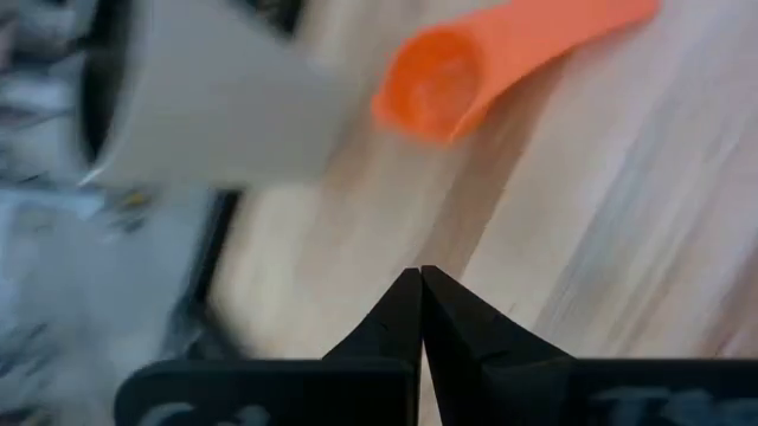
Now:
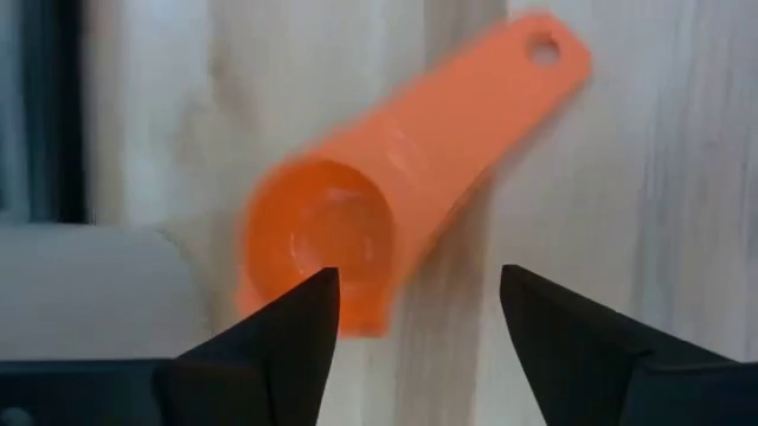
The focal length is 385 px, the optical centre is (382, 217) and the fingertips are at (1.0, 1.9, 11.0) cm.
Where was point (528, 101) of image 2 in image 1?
[602, 17]
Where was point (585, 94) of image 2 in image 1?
[646, 29]
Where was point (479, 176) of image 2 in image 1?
[556, 57]
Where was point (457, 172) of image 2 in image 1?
[538, 46]
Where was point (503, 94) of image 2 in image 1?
[587, 8]
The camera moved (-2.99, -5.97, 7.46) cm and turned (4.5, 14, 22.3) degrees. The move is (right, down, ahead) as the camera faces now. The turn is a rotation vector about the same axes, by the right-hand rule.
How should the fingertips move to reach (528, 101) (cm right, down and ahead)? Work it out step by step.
Match in image 1: (602, 17)
Lens distortion: small
Without the rotation = (602, 17) rotated by (-4.5, -14, -22.3) degrees = (413, 23)
Disparity in x = 413 − 528 = -115 px
Pixels from centre = 413 − 382 = 31 px
Depth = (focal length × move right − pixels from centre × move ahead) ÷ disparity = (385 × (-2.99) − 31 × 7.46) ÷ (-115) = (-1151.15 − 231.26) ÷ (-115) = -1382.41 ÷ (-115) = 12.0 cm
Right of the camera = (x − centre x) × depth ÷ focal length = (528 − 382) × 12.0 ÷ 385 = 4.6 cm
Down from the camera = (y − centre y) × depth ÷ focal length = (101 − 217) × 12.0 ÷ 385 = -3.6 cm
From the fingertips = (right, down, depth) − fingertips = (4.6, -3.6, 12.0) − (1.0, 1.9, 11.0) = (3.6, -5.5, 1.0) cm
Between the fingers? no
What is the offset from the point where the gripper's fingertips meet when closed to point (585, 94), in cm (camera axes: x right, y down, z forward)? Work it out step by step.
Match in image 1: (646, 29)
Lens distortion: small
Without the rotation = (646, 29) rotated by (-4.5, -14, -22.3) degrees = (451, 24)
Disparity in x = 451 − 585 = -134 px
Pixels from centre = 451 − 382 = 69 px
Depth = (focal length × move right − pixels from centre × move ahead) ÷ disparity = (385 × (-2.99) − 69 × 7.46) ÷ (-134) = (-1151.15 − 514.74) ÷ (-134) = -1665.89 ÷ (-134) = 12.4 cm
Right of the camera = (x − centre x) × depth ÷ focal length = (585 − 382) × 12.4 ÷ 385 = 6.5 cm
Down from the camera = (y − centre y) × depth ÷ focal length = (94 − 217) × 12.4 ÷ 385 = -4.0 cm
From the fingertips = (right, down, depth) − fingertips = (6.5, -4.0, 12.4) − (1.0, 1.9, 11.0) = (5.5, -5.9, 1.4) cm
Between the fingers? no
